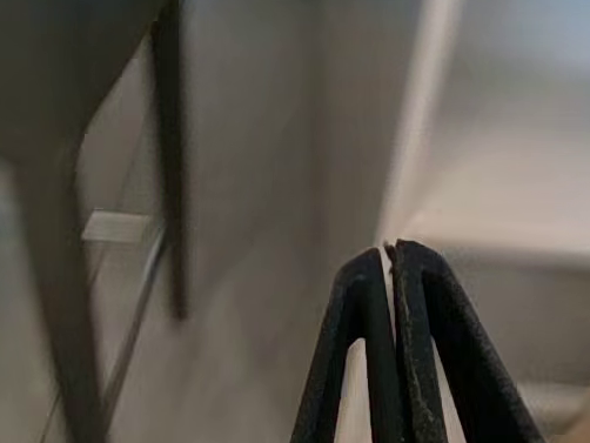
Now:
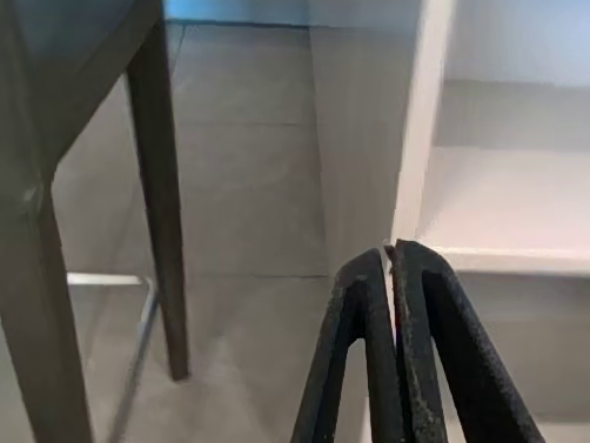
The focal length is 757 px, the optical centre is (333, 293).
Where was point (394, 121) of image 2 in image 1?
[397, 109]
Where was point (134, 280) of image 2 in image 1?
[141, 223]
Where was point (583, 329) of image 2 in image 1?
[562, 300]
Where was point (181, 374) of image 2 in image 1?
[182, 317]
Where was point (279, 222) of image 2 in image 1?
[280, 176]
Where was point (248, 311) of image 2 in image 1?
[246, 262]
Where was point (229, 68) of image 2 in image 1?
[238, 15]
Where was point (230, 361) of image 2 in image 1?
[228, 309]
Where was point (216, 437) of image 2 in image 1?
[212, 381]
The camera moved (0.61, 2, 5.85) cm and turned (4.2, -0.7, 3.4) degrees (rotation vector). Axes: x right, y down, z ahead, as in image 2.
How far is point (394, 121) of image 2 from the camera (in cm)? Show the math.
Match in image 1: (397, 109)
Lens distortion: small
With the camera's turn undone = (397, 109) rotated by (-4.2, 0.7, -3.4) degrees = (396, 163)
Parallax in y = 163 - 121 = 42 px
Pixels from centre = 163 - 293 = -130 px
Depth = (focal length * move down - pixels from centre * move ahead) / parallax = (757 * 2 - (-130) * 5.85) / 42 = (1514 - (-760.5)) / 42 = 2274.5 / 42 = 54.2 cm
